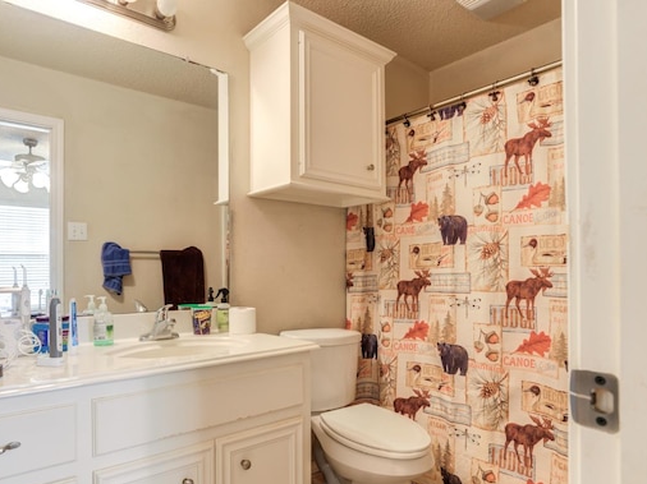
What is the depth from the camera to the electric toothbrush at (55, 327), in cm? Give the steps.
Opposite edges: (55, 296), (55, 359)
True size across the line of sight ≈ 18.4 cm
Size in the image = 359 - 296 = 63 px
Focal length ≈ 410 px
Depth = focal length * true size / size in the image = 410 * 18.4 / 63 = 119.7 cm
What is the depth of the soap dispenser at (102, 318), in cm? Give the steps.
Opposite edges: (103, 296), (103, 346)
True size across the line of sight ≈ 18.3 cm
Size in the image = 346 - 296 = 50 px
Depth = focal length * true size / size in the image = 410 * 18.3 / 50 = 150.1 cm
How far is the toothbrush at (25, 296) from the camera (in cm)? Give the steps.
Opposite edges: (25, 267), (25, 328)
True size across the line of sight ≈ 20.0 cm
Size in the image = 328 - 267 = 61 px
Depth = focal length * true size / size in the image = 410 * 20.0 / 61 = 134.4 cm
